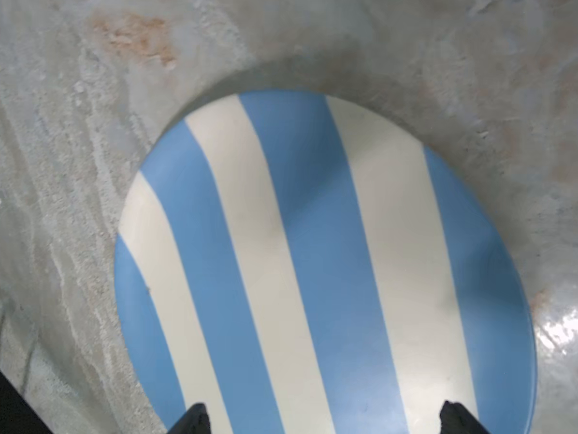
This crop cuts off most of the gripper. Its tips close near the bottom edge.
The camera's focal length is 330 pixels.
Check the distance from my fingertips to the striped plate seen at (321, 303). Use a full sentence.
The striped plate seen at (321, 303) lies roughly 5.6 centimeters from the fingertips.
